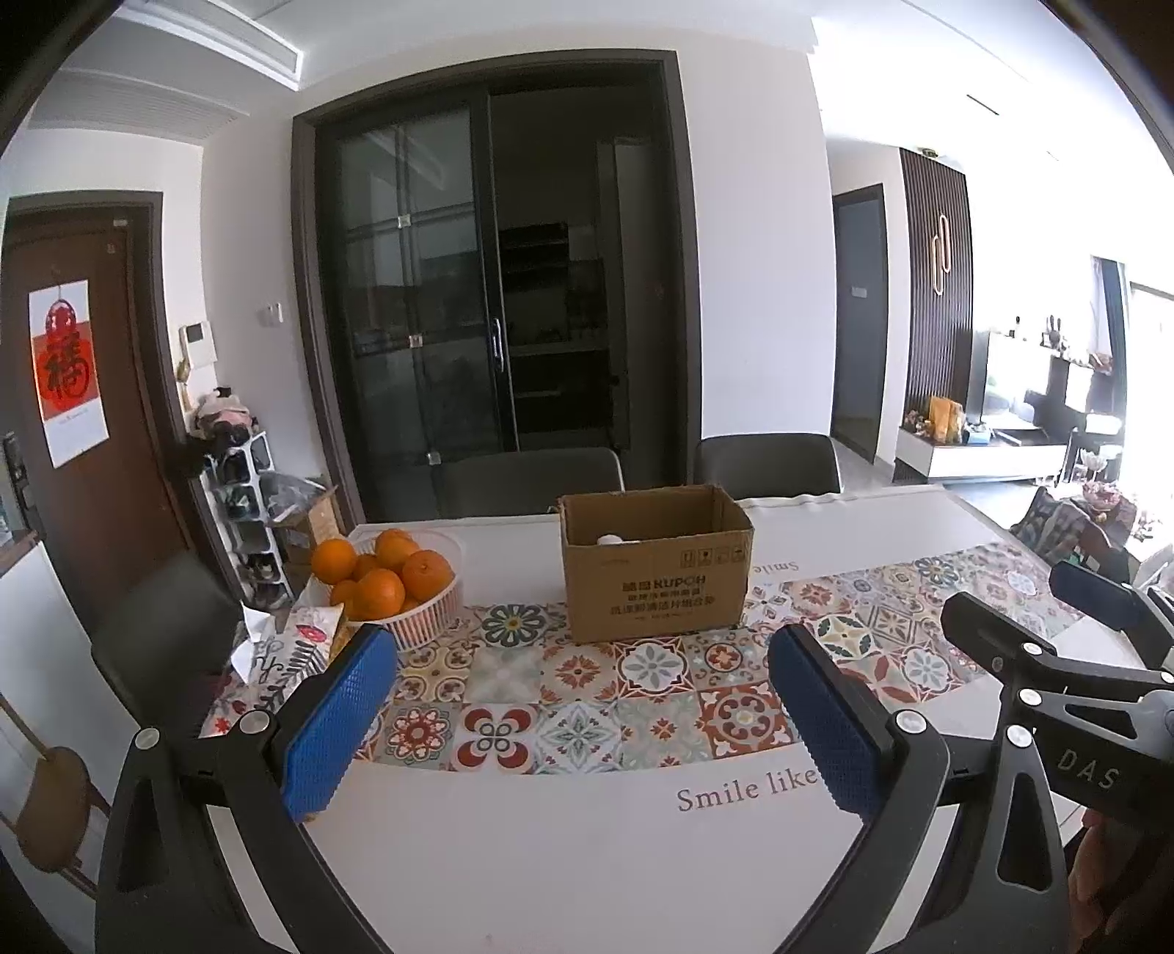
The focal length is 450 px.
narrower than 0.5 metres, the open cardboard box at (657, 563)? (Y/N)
Y

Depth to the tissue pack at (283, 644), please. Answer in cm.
37.0 centimetres

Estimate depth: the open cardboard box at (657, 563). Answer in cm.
52.7 centimetres

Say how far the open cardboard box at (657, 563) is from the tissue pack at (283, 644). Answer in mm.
430 millimetres

